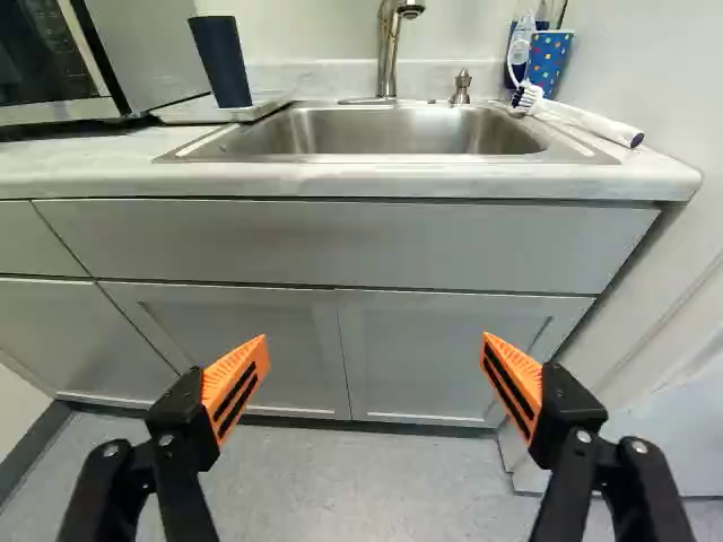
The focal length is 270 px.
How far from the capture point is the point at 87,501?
83 mm

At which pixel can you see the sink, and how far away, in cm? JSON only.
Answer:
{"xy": [384, 129], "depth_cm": 72.2}

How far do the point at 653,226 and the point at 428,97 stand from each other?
2.131ft

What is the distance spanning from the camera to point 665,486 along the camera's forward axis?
0.281ft

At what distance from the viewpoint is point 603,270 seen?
1.373 feet

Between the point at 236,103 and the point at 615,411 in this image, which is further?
the point at 236,103

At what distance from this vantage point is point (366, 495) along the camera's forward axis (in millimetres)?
796

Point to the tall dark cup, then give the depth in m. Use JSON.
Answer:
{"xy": [220, 60], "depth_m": 0.521}

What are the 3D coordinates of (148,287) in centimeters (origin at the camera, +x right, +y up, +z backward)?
(-41.9, -0.8, -50.4)

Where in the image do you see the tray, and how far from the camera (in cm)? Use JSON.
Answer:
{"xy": [218, 113], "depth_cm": 54.8}

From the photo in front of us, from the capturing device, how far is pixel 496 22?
682 millimetres

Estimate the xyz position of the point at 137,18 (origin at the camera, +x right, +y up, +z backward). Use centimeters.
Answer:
(-43.1, 48.7, -46.9)

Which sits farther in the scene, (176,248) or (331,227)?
(176,248)

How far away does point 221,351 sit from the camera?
655 millimetres

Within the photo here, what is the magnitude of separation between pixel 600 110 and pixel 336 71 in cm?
65.3

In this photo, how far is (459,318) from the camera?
0.52m

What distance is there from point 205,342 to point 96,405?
78.4 centimetres

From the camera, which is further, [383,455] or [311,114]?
[383,455]

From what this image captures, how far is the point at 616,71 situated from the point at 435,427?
1030 mm

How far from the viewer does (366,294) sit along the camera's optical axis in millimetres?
482
